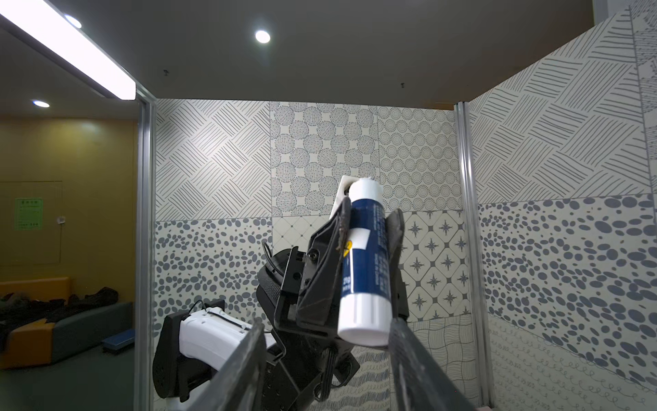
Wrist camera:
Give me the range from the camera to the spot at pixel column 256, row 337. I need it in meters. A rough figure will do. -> 0.08
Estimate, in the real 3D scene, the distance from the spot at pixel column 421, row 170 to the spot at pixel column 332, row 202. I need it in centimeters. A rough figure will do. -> 33
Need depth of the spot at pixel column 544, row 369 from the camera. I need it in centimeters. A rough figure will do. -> 60
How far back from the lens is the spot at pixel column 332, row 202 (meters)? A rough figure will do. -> 0.73
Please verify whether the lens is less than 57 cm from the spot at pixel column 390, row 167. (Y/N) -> N
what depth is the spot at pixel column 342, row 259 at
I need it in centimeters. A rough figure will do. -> 14
